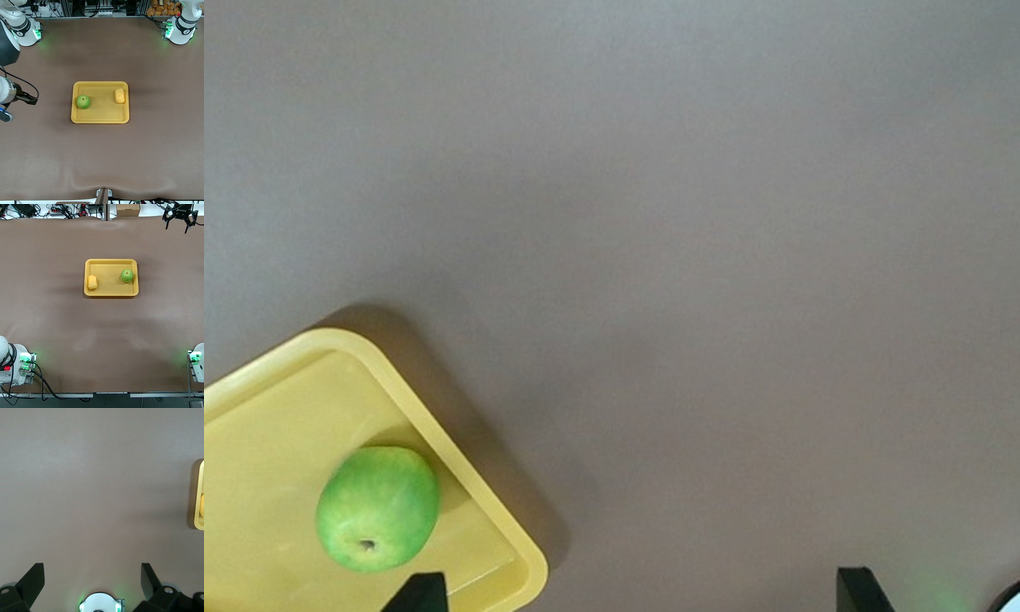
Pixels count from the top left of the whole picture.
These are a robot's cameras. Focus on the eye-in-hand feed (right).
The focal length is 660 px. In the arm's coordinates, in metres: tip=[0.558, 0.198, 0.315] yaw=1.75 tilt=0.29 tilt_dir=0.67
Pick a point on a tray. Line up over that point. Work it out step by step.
Tray: pixel (240, 477)
Going straight down, the gripper lands at: (601, 262)
Error right in the image ≈ -0.264 m
Error up in the image ≈ -0.142 m
Image right, in the arm's axes = (cos(yaw), sin(yaw)) = (cos(1.75), sin(1.75)) = (-0.178, 0.984)
Image up, in the arm's axes = (-sin(yaw), cos(yaw)) = (-0.984, -0.178)
Move = error right · image right + error up · image up = -0.264 · (-0.178, 0.984) + (-0.142) · (-0.984, -0.178) = (0.187, -0.235) m
New position = tip + move = (0.558, 0.198) + (0.187, -0.235) = (0.745, -0.037) m
Length of the move = √(0.187² + (-0.235)²) = 0.300 m
Lined up before the move (within 0.02 m)? 0.300 ≥ 0.02, so no
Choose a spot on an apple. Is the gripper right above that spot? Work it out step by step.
Apple: pixel (376, 508)
Going straight down, the gripper lands at: (601, 262)
Error right in the image ≈ -0.153 m
Error up in the image ≈ -0.137 m
Image right, in the arm's axes = (cos(yaw), sin(yaw)) = (cos(1.75), sin(1.75)) = (-0.178, 0.984)
Image up, in the arm's axes = (-sin(yaw), cos(yaw)) = (-0.984, -0.178)
Move = error right · image right + error up · image up = -0.153 · (-0.178, 0.984) + (-0.137) · (-0.984, -0.178) = (0.162, -0.126) m
New position = tip + move = (0.558, 0.198) + (0.162, -0.126) = (0.720, 0.072) m
Length of the move = √(0.162² + (-0.126)²) = 0.205 m
Lined up (within 0.02 m)? 0.205 ≥ 0.02, so no
